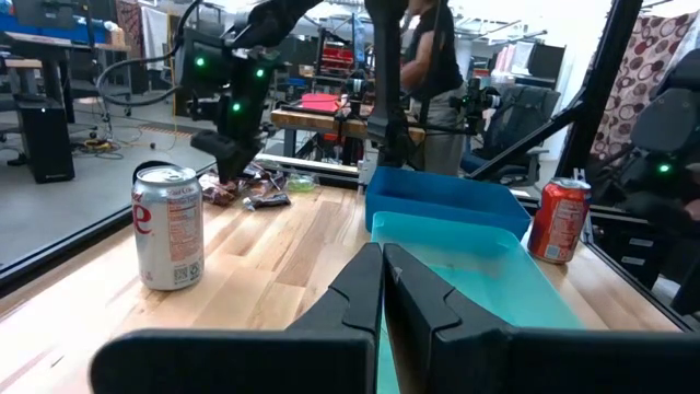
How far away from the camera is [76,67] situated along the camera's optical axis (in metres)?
4.146

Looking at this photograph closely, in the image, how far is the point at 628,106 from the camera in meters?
2.996

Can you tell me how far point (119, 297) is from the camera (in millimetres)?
362

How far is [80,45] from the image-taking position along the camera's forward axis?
12.215 ft

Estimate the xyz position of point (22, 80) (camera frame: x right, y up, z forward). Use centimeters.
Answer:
(-285.3, 103.5, 303.8)

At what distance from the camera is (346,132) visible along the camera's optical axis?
1827 mm

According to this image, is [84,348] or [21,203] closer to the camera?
[84,348]

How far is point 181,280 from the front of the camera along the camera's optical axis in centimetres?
37.4

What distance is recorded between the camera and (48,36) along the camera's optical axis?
11.577ft

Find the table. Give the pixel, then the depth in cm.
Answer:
(295,250), 49.5 cm

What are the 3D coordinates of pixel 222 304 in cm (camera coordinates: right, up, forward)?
(-13.6, -11.0, 37.1)

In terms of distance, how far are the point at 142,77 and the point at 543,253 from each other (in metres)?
6.413

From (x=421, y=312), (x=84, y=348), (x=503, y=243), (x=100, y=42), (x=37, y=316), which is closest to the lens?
(x=421, y=312)

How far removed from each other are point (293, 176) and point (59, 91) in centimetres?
400.4

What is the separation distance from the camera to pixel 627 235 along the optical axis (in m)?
0.733

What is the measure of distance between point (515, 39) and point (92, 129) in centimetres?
501.3

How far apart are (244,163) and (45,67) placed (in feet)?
13.249

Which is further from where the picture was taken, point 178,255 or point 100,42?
point 100,42
